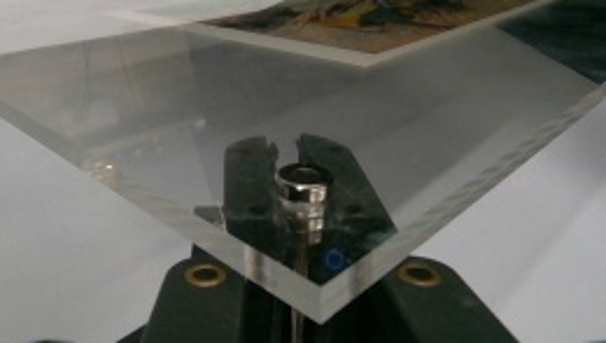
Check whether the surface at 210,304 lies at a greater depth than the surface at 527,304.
no
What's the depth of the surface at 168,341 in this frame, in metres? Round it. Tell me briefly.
Close to 0.06 m.
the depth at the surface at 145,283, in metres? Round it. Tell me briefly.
The surface at 145,283 sits about 0.15 m away.
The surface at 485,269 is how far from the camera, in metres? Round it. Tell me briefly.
The depth is 0.21 m.
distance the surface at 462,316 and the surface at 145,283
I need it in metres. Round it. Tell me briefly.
Approximately 0.11 m.
